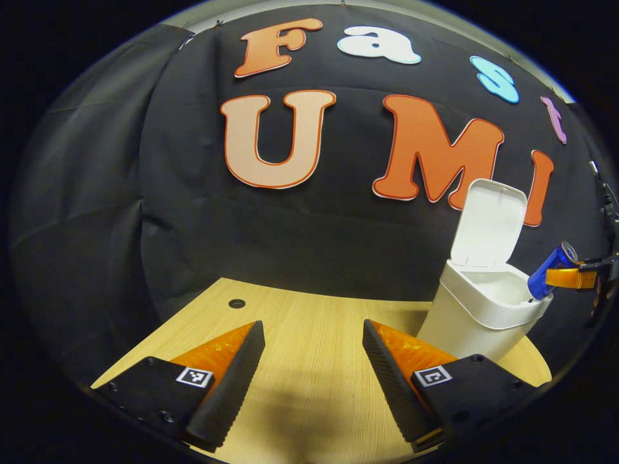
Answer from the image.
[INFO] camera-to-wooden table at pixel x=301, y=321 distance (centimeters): 56.5
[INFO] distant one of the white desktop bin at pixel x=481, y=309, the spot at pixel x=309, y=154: spot at pixel x=309, y=154
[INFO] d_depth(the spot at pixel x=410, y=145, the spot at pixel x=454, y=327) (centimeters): 16.6
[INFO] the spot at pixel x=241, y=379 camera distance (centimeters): 8.1
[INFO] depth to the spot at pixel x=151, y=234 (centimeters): 53.4
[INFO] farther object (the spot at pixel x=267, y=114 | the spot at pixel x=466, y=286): spot at pixel x=267, y=114
